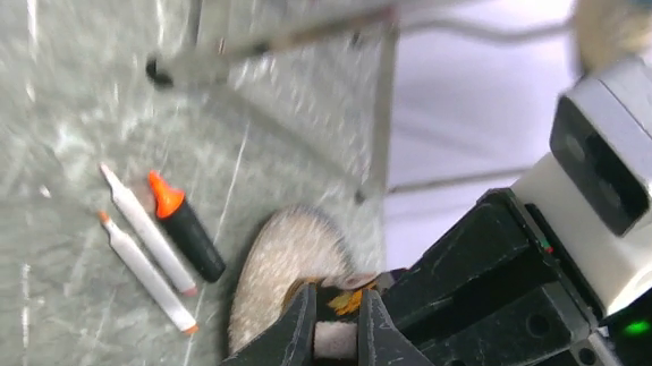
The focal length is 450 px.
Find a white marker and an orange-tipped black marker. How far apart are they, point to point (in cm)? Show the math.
White marker: pixel (121, 196), depth ≈ 29.0 cm
Orange-tipped black marker: pixel (177, 219), depth ≈ 32.4 cm
Gap in the image plane ≈ 2.6 cm
Depth gap = 32.4 - 29.0 = 3.4 cm
Distance = √(gap in the image plane² + depth gap²) = √(2.6² + 3.4²) = 4.3 cm
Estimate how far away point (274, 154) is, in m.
0.480
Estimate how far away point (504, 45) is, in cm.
77.8
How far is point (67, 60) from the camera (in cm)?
26.9
